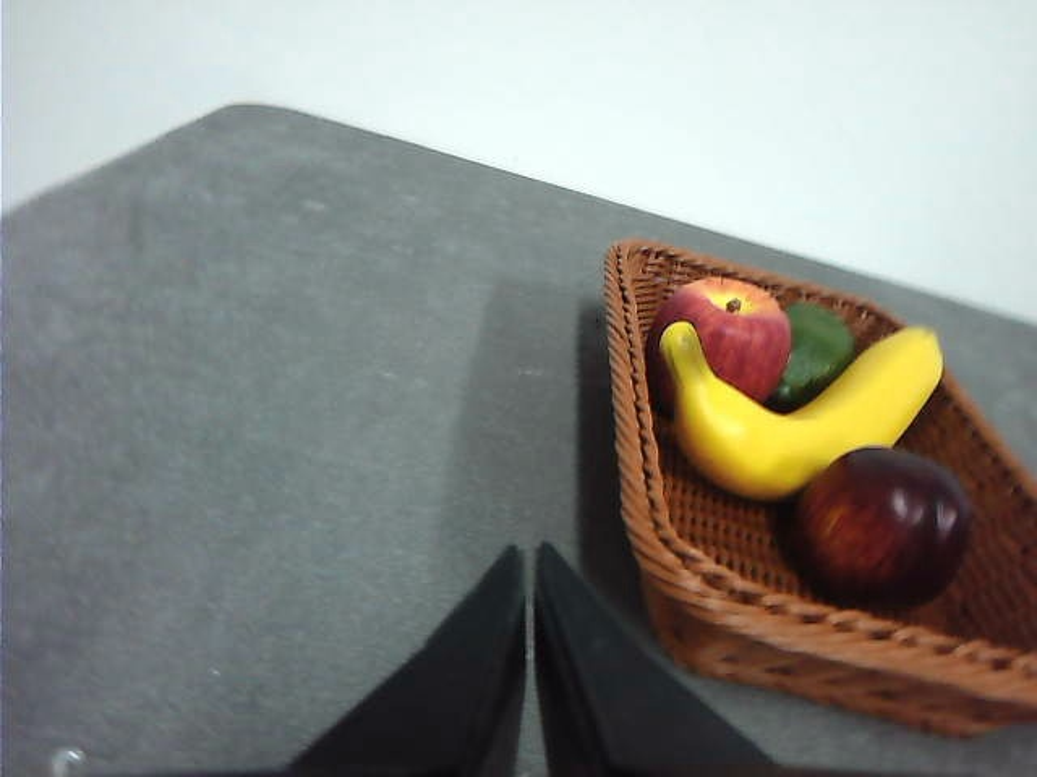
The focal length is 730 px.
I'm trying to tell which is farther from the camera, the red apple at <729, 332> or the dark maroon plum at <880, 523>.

The red apple

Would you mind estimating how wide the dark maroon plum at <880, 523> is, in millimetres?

Around 68 mm

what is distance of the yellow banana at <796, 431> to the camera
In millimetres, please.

Around 323 mm

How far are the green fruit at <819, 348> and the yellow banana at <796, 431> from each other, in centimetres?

Around 9 cm

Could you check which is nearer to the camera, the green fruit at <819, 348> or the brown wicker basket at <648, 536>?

The brown wicker basket

